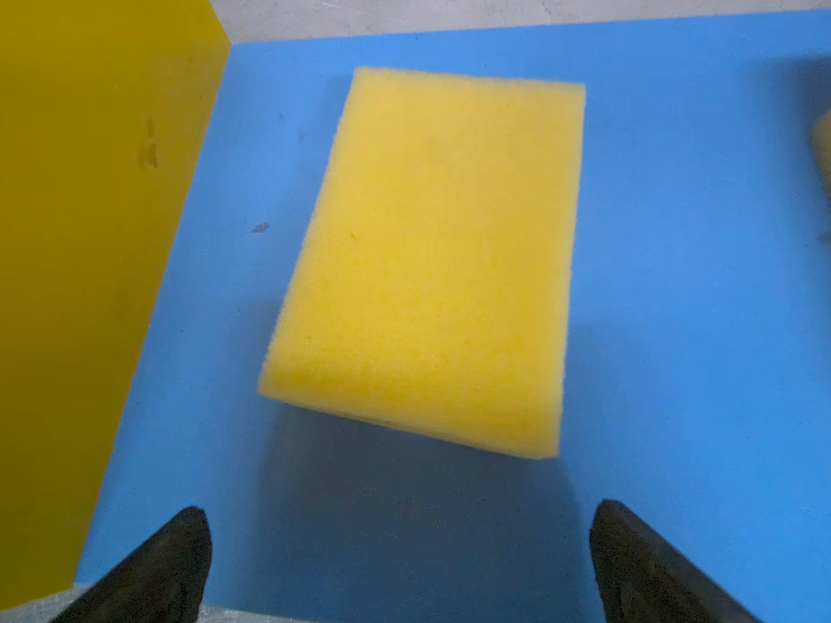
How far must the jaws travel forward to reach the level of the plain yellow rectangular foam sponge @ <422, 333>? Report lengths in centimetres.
2
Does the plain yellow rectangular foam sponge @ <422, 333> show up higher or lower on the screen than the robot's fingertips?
higher
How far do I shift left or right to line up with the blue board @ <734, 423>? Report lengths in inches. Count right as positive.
+4
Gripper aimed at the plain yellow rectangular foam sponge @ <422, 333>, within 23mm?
no
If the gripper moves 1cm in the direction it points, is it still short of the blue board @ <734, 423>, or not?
yes
